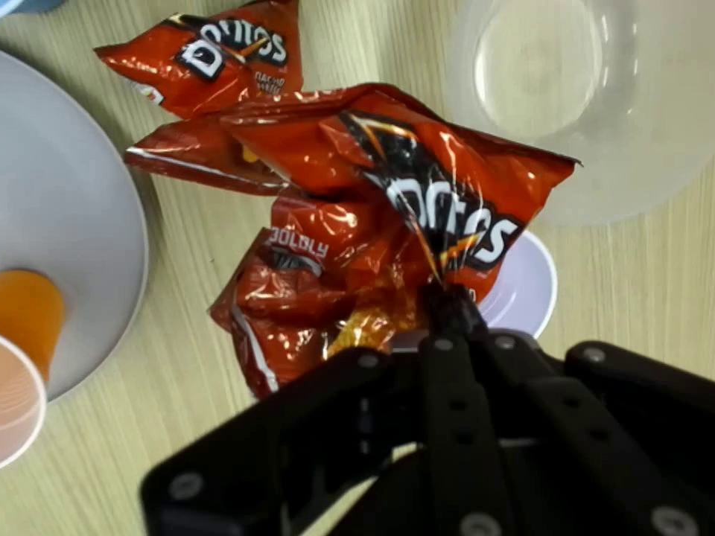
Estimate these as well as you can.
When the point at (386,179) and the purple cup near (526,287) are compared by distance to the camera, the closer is the point at (386,179).
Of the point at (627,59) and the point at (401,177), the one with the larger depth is the point at (627,59).
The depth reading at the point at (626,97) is 43.5 centimetres.
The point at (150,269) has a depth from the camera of 39.5 centimetres.
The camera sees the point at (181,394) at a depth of 43.2 centimetres.
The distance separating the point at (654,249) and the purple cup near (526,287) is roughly 19.2 centimetres.
